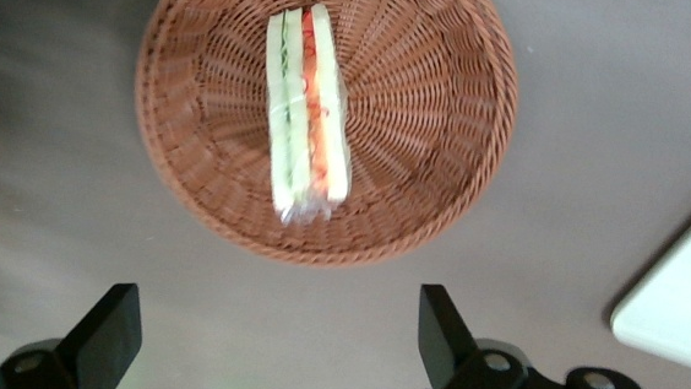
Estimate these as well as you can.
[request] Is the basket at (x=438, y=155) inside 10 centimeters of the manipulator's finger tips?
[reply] Nope.
